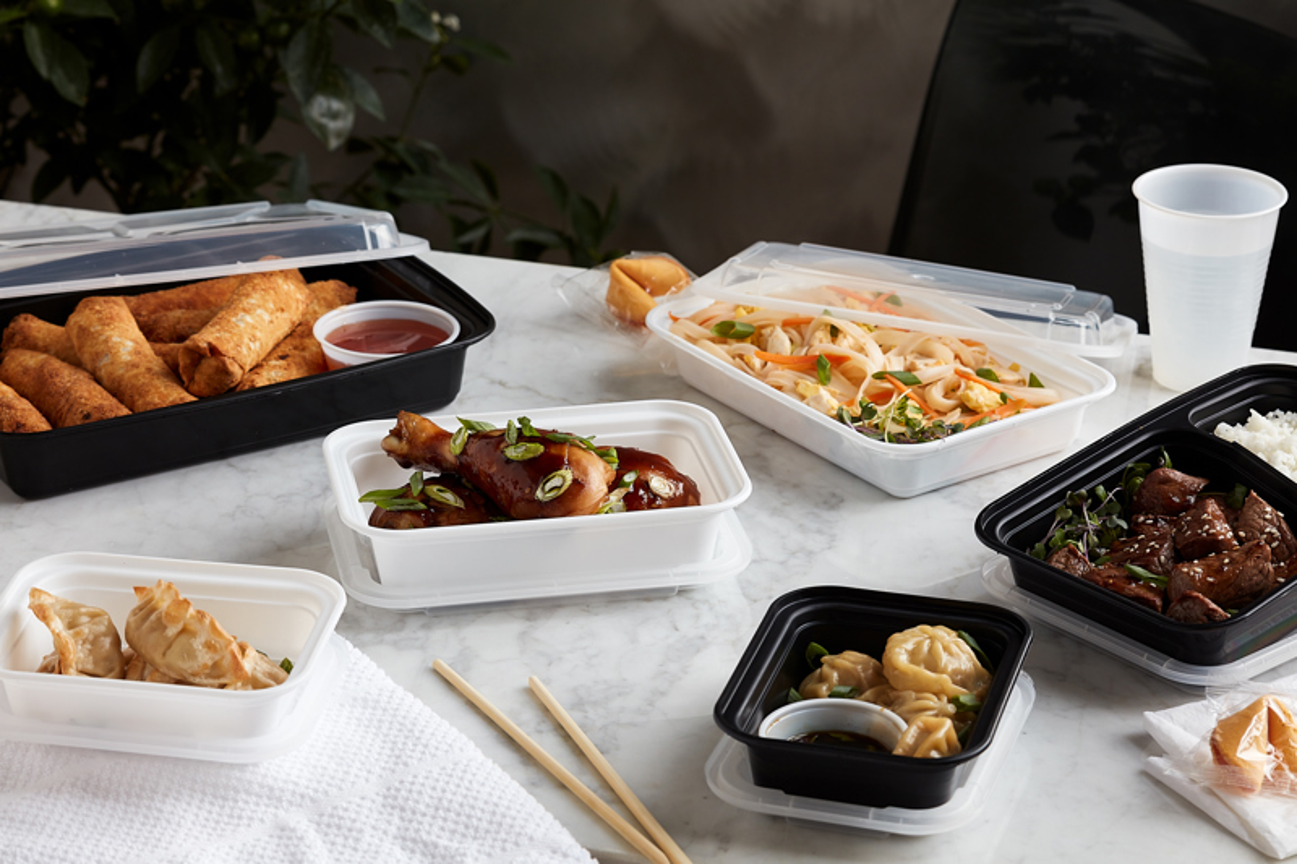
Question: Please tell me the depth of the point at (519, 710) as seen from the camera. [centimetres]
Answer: 72.7 cm.

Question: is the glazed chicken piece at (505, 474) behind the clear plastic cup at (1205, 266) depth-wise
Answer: No.

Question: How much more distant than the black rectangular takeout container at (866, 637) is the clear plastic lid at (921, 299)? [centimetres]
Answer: 25.2 cm.

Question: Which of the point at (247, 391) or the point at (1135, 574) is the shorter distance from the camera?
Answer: The point at (1135, 574).

